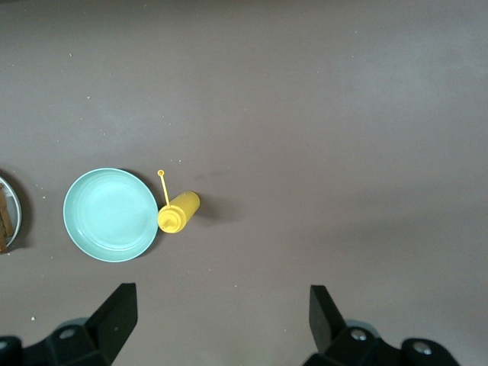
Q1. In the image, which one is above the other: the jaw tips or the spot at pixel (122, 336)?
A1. The jaw tips

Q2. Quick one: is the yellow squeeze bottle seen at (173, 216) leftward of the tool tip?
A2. Yes

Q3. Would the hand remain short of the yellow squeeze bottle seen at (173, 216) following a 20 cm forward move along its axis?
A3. Yes

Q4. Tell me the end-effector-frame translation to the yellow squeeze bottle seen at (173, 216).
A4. Left by 10.2 cm, down by 2.8 cm, forward by 30.8 cm

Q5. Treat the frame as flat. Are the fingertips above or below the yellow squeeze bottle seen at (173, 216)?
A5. Below

